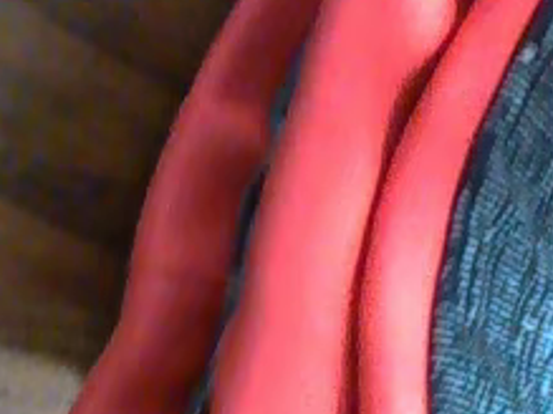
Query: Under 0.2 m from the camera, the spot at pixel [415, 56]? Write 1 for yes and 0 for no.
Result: 1
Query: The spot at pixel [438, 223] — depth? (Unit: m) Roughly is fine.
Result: About 0.08 m.
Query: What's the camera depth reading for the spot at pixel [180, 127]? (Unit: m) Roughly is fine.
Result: Close to 0.09 m.
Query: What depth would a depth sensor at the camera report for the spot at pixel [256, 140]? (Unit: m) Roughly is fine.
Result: 0.09 m.
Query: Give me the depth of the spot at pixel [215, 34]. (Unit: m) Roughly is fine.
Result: Looks like 0.09 m.
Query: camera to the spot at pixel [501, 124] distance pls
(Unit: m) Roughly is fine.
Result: Its depth is about 0.08 m.
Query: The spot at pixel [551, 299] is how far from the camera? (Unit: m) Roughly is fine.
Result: Depth: 0.10 m.
